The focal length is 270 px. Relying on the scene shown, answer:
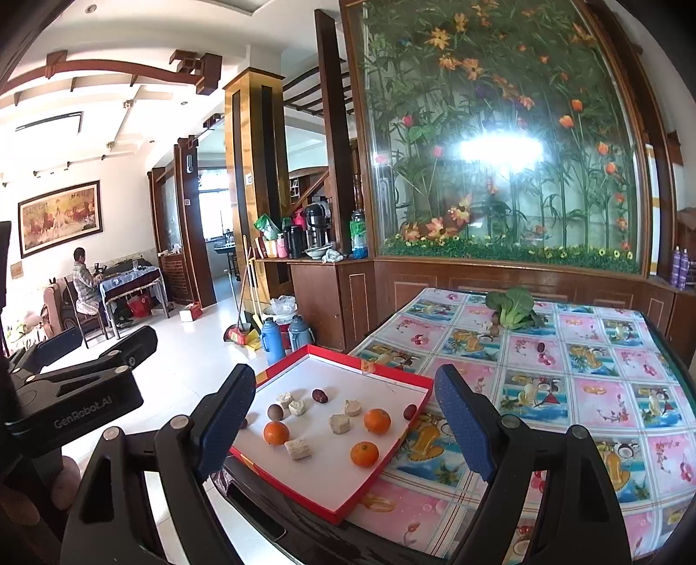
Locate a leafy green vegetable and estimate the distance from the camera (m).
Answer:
(513, 310), 0.525 m

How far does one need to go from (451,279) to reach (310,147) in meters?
4.938

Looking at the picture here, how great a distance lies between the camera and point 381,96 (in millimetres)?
1329

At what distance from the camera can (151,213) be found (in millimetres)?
3660

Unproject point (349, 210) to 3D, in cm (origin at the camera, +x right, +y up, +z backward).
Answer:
(3.3, 55.5, -172.3)

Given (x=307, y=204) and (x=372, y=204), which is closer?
(x=372, y=204)

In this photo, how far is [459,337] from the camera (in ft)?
1.793

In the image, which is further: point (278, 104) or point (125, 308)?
point (125, 308)

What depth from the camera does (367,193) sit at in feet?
5.063

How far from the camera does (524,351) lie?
44.3 cm

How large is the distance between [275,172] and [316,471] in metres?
2.258

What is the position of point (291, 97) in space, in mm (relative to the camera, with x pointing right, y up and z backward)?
(-748, 2741, -2949)

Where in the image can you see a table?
[586, 390]

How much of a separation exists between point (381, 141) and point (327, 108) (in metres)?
0.443

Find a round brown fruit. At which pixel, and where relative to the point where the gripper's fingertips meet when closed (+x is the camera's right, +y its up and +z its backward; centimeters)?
[275, 412], offset (-9.5, -12.3, -19.9)

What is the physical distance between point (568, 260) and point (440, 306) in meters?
0.989

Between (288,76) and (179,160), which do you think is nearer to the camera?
(288,76)

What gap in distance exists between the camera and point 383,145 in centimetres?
145.7

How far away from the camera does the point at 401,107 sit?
1.294 meters

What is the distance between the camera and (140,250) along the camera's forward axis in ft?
11.806
